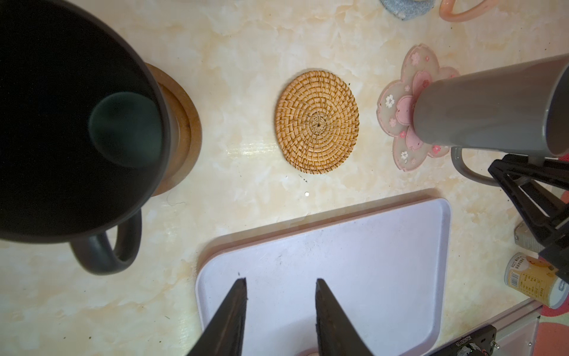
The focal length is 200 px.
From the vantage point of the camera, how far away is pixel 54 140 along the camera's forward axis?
0.13 metres

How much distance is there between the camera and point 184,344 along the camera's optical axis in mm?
225

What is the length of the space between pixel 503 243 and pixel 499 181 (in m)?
0.32

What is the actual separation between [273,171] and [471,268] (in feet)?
1.45

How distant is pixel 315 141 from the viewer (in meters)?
0.23

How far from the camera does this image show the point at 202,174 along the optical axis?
203 millimetres

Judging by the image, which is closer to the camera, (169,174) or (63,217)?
(63,217)

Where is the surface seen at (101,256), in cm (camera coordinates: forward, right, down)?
(10.2, -9.2, 3.9)

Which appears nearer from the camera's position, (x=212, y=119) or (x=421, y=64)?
(x=212, y=119)

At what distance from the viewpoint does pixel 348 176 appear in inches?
10.22

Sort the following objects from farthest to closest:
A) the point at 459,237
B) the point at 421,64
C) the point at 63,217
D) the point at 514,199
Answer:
the point at 459,237 → the point at 421,64 → the point at 514,199 → the point at 63,217

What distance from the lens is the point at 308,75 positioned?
21.7cm

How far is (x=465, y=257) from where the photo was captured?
0.37 metres

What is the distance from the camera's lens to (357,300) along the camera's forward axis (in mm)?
296

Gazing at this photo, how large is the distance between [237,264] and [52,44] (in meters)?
0.21

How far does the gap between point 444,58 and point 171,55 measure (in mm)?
348

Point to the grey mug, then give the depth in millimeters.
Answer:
(480, 113), 190 millimeters

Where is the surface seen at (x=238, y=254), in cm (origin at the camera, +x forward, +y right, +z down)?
(22.5, -4.8, 8.5)
